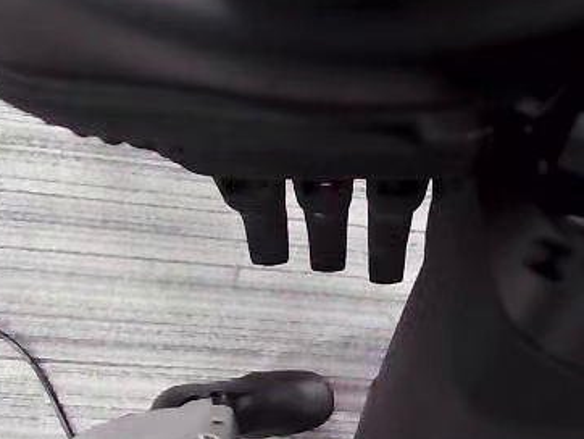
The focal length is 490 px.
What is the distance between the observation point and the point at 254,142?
0.07 metres

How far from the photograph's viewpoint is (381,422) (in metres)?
0.09

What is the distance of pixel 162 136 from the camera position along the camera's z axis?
0.225 ft

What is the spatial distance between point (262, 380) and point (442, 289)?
0.54m

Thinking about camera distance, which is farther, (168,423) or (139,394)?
(139,394)

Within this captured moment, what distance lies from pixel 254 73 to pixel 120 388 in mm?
641

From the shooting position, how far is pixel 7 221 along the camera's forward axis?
68.8 centimetres

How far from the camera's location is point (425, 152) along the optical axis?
62 millimetres

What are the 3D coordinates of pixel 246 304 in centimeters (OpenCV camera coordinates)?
(-5.8, 11.1, 63.9)

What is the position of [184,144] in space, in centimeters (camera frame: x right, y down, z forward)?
(-1.4, -1.0, 6.9)

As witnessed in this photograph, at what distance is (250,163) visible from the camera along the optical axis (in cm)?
7.1

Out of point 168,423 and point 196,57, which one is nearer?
point 196,57

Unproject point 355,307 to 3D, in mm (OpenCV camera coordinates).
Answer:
(83, 115, 623)

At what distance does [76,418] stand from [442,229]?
0.66 metres

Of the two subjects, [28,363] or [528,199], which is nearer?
[528,199]

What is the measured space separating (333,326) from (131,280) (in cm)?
26.3

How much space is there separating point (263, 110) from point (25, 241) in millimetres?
702

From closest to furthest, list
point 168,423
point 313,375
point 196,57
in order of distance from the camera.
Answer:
1. point 196,57
2. point 168,423
3. point 313,375

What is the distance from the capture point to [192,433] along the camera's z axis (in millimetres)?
305

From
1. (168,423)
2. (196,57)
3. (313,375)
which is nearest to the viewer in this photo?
(196,57)

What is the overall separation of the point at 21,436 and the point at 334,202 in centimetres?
62.0

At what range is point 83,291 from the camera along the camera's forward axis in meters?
0.66

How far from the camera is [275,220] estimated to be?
0.497 feet
